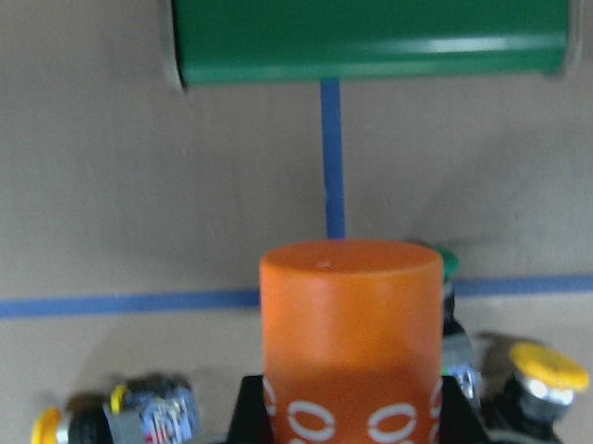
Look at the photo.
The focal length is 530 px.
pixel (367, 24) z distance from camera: 19.6 cm.
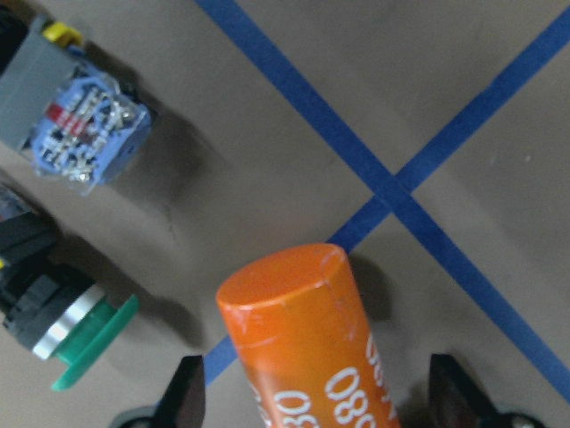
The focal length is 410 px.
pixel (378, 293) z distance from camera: 16.9 cm.
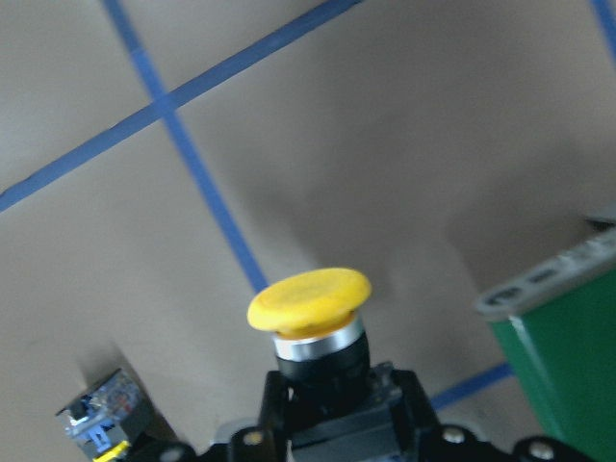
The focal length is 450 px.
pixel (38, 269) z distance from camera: 27.9 cm.
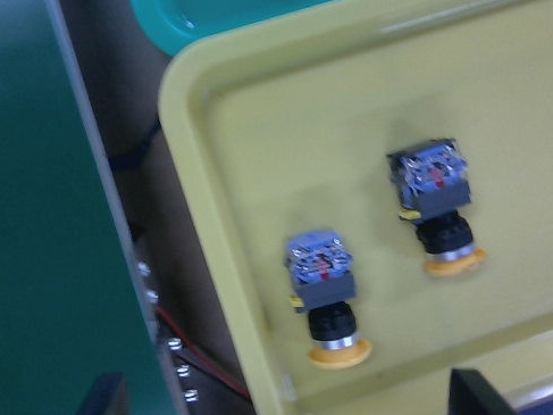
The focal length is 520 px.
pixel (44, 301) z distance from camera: 23.8 cm.
